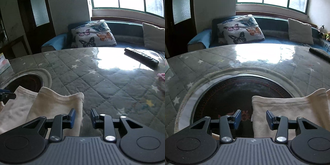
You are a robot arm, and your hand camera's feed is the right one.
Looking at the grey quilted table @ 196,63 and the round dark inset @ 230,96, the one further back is the grey quilted table.
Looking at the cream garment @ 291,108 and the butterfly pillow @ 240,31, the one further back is the butterfly pillow.
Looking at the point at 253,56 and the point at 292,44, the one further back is the point at 292,44.
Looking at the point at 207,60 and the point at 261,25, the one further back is the point at 261,25.
